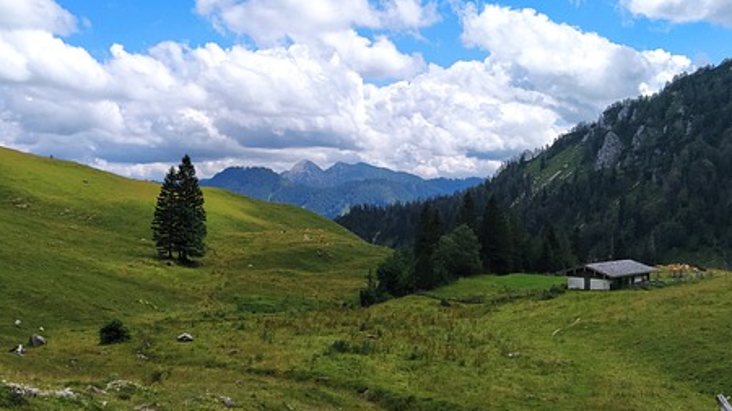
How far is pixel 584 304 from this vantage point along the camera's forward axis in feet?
217

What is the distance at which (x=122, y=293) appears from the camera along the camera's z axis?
69.3 metres

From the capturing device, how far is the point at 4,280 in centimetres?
5678

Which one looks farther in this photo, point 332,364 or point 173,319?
point 173,319

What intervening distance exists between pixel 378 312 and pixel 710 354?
128 ft

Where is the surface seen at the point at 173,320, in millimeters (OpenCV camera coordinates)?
(-20204, 12063, 61822)

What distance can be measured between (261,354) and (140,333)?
13.4 meters

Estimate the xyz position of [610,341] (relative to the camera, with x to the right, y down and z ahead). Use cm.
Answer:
(2003, 1119, 5045)

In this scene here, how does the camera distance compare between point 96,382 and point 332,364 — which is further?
point 332,364

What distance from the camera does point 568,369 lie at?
43.4 m

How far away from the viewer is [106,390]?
2723 cm

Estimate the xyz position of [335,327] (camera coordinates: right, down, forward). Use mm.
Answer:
(-3147, 12442, 61282)

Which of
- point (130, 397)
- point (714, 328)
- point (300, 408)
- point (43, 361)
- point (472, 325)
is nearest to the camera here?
point (130, 397)

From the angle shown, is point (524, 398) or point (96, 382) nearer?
point (96, 382)

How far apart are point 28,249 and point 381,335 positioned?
1816 inches

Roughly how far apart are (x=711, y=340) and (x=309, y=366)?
96.2 feet

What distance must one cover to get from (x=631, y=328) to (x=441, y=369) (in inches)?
758

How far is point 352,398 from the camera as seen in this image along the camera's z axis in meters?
37.8

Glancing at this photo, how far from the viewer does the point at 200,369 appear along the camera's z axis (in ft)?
138

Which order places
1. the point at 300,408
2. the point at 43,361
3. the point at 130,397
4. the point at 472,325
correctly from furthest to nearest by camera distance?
1. the point at 472,325
2. the point at 43,361
3. the point at 300,408
4. the point at 130,397

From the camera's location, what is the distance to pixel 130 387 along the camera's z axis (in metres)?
28.4

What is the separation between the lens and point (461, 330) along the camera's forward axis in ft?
194

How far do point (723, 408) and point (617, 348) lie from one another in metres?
15.8
